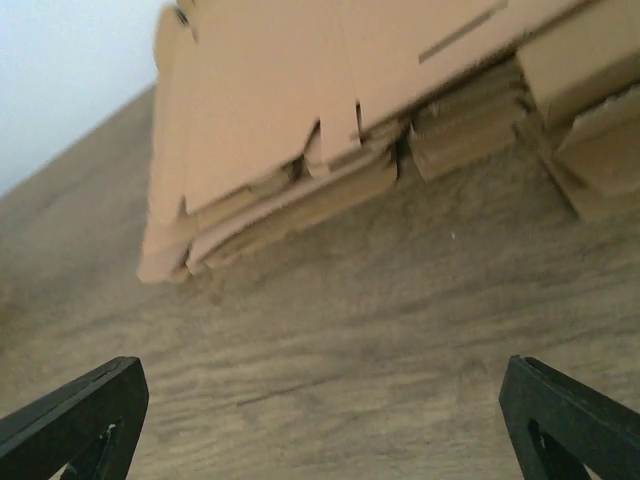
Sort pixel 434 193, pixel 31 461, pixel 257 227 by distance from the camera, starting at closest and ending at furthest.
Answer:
pixel 31 461, pixel 434 193, pixel 257 227

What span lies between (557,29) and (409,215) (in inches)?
4.48

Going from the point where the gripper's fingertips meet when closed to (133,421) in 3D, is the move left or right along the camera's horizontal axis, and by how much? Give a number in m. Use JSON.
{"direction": "left", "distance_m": 0.045}

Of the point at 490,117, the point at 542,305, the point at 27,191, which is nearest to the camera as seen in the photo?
the point at 542,305

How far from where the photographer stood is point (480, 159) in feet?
0.733

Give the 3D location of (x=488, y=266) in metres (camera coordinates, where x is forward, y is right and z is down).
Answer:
(0.200, 0.087, 0.014)

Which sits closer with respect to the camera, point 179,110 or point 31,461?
point 31,461

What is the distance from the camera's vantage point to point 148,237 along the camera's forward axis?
0.343m

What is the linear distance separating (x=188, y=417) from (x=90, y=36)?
0.456 metres

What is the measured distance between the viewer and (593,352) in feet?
0.539

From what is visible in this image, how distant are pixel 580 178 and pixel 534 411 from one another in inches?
5.46

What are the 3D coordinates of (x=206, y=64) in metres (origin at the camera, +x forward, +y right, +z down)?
(0.373, -0.107, -0.169)

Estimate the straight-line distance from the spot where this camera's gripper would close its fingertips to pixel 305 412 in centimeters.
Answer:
14.1

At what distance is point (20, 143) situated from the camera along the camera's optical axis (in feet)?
1.880

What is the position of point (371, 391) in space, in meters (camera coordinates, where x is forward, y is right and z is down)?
(0.206, 0.028, 0.080)

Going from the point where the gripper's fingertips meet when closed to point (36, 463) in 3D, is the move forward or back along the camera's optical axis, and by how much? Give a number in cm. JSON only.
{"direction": "back", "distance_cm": 3.0}

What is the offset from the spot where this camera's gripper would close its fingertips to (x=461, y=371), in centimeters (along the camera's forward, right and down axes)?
(9.3, 6.8, 2.9)

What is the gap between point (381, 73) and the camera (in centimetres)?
24.2

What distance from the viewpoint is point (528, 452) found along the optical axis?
89 millimetres

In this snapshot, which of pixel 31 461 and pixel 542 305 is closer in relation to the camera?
pixel 31 461

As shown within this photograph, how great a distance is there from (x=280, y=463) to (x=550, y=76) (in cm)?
24.3

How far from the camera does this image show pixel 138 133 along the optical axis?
45.7 centimetres

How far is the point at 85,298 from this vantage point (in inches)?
15.07

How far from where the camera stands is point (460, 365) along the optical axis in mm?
189

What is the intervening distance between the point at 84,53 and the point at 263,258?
1.322 feet

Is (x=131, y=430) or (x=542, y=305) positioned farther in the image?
(x=542, y=305)

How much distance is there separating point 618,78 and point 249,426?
26.4cm
